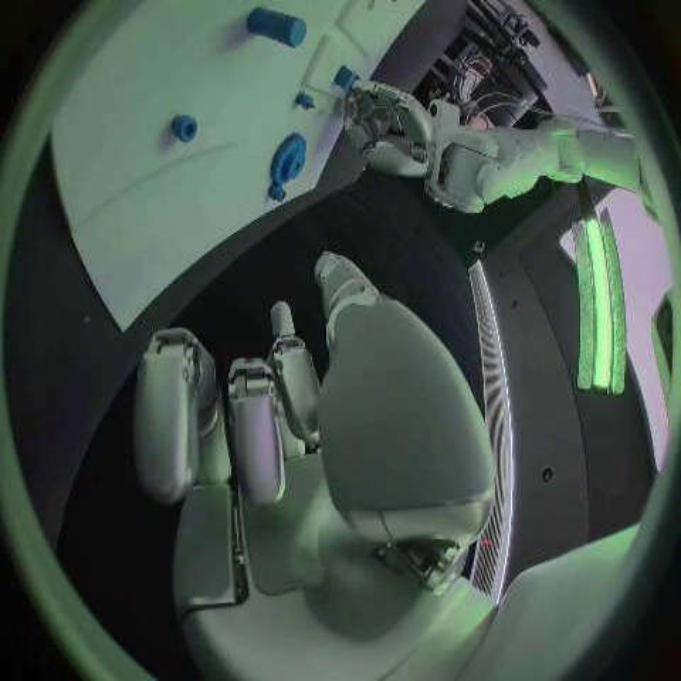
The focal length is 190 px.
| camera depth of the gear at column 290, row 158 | 20.0 cm |
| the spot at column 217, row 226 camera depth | 18.5 cm |
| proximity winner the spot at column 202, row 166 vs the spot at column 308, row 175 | the spot at column 202, row 166 |
